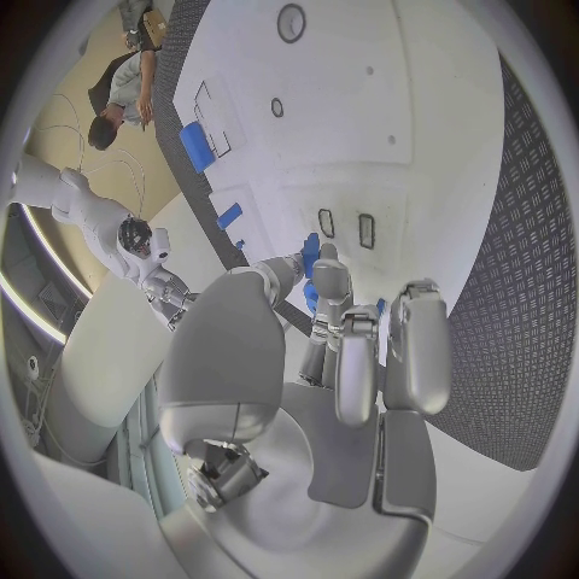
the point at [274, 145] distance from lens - 11.7cm
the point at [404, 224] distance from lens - 8.9cm
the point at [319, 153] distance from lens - 9.7cm
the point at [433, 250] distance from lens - 8.2cm
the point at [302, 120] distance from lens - 8.7cm
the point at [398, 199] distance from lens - 8.2cm
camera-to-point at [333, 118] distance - 7.5cm
